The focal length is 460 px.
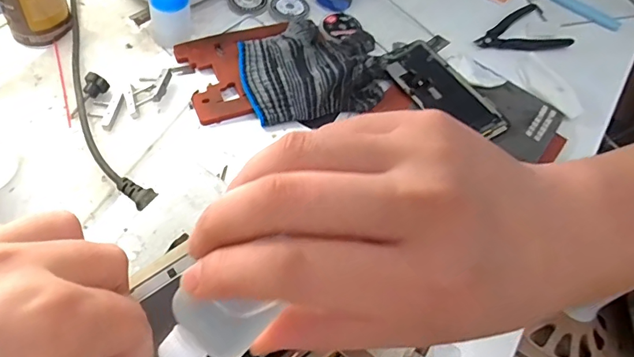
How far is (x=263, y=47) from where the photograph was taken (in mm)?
479

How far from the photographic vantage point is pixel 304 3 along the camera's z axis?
549mm

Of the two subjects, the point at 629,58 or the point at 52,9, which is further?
the point at 629,58

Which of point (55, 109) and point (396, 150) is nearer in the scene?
point (396, 150)

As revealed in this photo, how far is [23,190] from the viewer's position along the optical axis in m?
0.358

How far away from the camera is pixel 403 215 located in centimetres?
14.1

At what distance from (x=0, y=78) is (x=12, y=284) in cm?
40.4

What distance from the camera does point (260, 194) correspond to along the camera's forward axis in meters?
0.143

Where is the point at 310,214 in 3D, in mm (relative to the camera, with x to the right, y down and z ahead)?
(-3, 11, 141)

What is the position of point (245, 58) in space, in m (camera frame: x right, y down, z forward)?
(-0.076, -0.126, 0.468)

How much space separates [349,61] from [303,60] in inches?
1.85

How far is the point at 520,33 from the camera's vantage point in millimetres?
603

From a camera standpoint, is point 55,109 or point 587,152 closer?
point 55,109

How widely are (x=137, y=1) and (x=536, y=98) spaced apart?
0.460 meters

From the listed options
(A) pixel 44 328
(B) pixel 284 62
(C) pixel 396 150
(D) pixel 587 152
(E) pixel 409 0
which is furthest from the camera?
(E) pixel 409 0

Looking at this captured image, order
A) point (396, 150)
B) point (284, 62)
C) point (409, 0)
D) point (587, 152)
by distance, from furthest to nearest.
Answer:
point (409, 0)
point (587, 152)
point (284, 62)
point (396, 150)

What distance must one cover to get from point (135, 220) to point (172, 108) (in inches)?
6.97

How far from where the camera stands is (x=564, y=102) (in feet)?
1.754

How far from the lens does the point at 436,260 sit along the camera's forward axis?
5.49 inches

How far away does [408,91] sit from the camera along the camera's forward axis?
0.500m

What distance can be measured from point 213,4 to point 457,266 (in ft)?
1.578

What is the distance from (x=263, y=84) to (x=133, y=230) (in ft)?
0.730

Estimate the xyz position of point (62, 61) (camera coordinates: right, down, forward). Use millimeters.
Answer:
(-261, -120, 429)
